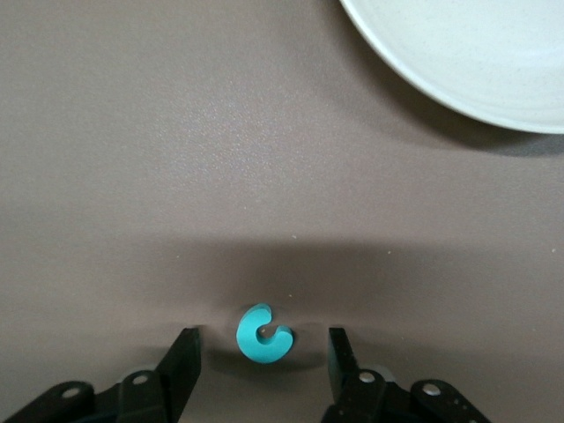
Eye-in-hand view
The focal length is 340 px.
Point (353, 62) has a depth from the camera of 15.5cm.
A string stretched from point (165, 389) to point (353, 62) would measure 15.4cm.
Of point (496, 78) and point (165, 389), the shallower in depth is point (165, 389).
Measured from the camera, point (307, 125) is 15.6cm away.
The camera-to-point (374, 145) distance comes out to 15.7cm.
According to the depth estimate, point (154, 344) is 16.1cm from the camera.
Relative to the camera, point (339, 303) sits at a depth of 16.1cm.
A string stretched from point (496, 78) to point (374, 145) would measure 5.8cm.
